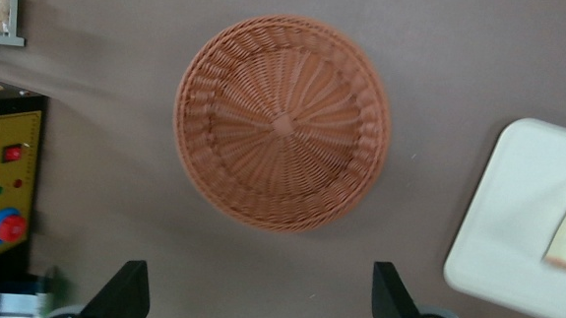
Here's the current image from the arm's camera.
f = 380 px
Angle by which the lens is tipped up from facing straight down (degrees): 16
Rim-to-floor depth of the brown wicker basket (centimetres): 4.5
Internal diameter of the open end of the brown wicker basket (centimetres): 27.7
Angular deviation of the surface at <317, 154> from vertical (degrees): 88
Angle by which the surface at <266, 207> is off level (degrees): 55
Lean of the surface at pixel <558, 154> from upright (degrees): 90
